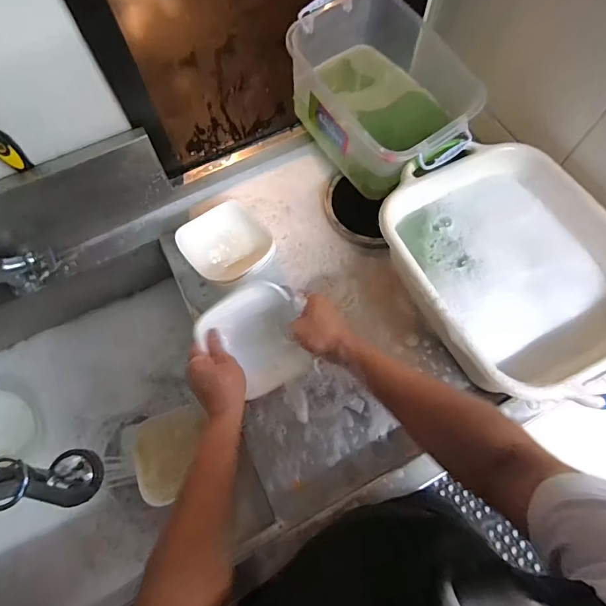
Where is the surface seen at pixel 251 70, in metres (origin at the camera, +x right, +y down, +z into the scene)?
(-0.119, -0.534, 0.919)

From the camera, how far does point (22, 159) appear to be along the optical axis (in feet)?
2.143

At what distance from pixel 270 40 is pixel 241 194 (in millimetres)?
388

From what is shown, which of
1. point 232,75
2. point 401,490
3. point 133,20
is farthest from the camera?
point 133,20

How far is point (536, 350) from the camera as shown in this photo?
71.2 centimetres

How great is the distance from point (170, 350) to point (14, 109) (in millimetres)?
546

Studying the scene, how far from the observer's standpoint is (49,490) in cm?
47.3

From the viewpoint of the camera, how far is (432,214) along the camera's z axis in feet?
2.395

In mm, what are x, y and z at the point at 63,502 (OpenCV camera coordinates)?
(-272, 223, 486)

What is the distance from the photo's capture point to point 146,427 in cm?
80.3

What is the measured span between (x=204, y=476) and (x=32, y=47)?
1.993 ft

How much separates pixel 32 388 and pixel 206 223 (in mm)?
580

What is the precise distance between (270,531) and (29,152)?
70.3 cm

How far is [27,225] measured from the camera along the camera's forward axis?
758mm

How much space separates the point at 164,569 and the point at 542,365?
62.4cm

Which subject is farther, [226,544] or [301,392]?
[301,392]

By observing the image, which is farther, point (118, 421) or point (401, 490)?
point (118, 421)

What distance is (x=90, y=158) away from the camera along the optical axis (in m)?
0.688

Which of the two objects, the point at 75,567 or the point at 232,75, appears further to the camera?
the point at 232,75

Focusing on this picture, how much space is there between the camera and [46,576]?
2.558ft

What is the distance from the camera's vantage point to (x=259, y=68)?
917mm

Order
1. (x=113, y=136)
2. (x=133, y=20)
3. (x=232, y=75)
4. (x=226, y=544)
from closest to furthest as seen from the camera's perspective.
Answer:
(x=226, y=544), (x=113, y=136), (x=232, y=75), (x=133, y=20)

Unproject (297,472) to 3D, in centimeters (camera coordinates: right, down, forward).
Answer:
(-1.0, 26.4, 68.0)
